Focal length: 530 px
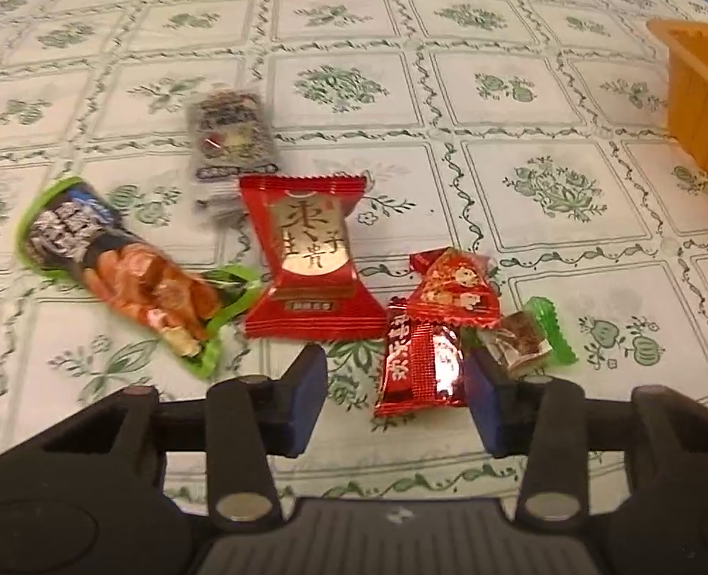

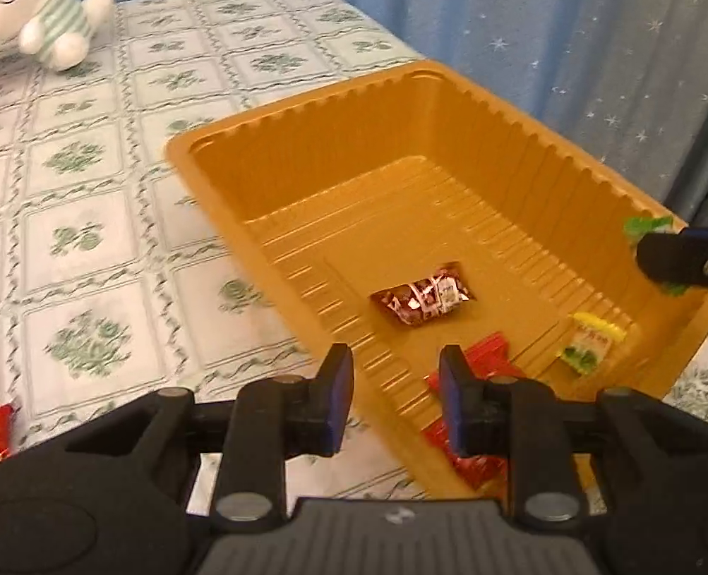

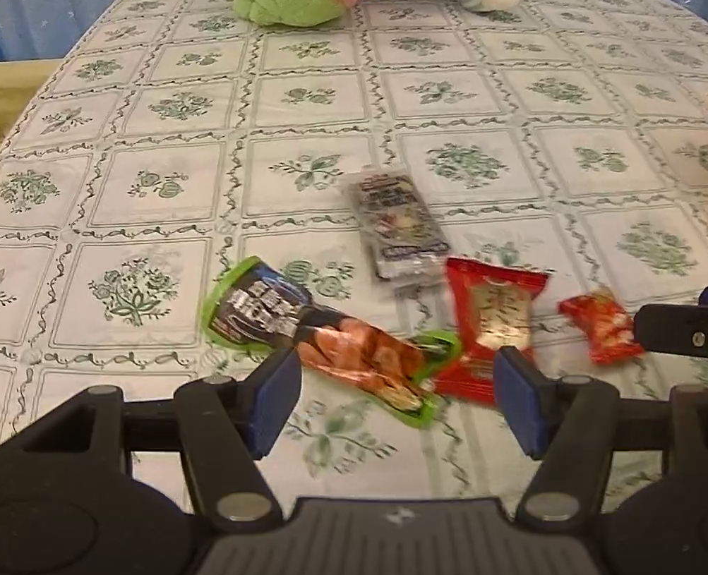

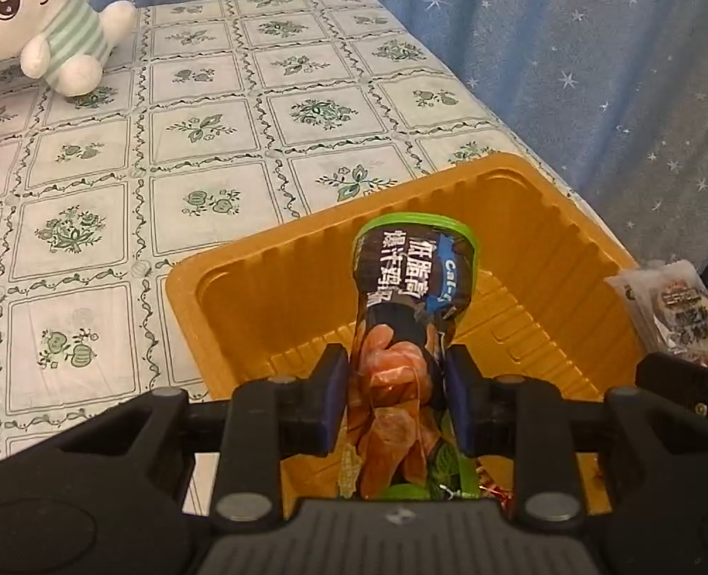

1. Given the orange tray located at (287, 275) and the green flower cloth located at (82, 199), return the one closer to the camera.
orange tray
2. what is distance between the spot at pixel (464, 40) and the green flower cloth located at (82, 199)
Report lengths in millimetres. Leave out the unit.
618
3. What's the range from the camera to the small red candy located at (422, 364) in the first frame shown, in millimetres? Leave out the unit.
170
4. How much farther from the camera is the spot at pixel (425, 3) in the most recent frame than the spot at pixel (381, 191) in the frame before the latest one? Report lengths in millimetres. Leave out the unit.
403
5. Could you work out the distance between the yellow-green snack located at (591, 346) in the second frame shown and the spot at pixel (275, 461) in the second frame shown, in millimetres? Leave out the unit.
231
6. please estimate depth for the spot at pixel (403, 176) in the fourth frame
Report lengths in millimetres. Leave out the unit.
363
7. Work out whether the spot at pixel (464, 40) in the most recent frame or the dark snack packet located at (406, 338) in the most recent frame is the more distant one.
spot at pixel (464, 40) in the most recent frame
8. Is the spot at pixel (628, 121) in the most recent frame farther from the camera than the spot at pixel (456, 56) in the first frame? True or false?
True
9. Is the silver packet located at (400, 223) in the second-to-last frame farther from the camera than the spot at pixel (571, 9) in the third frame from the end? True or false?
False
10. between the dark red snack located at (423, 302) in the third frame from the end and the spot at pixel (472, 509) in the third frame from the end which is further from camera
dark red snack located at (423, 302) in the third frame from the end
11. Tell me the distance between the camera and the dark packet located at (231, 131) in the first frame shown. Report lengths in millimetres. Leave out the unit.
226
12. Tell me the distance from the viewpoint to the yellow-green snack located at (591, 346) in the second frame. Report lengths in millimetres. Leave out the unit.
262
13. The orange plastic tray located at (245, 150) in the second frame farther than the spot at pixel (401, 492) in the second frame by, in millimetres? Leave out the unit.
78
